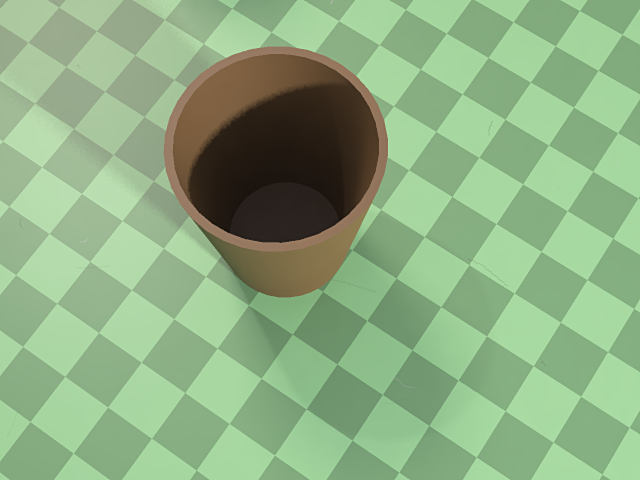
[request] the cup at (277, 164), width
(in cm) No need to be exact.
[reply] 7 cm wide.
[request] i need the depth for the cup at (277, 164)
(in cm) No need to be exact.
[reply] Depth: 42 cm.
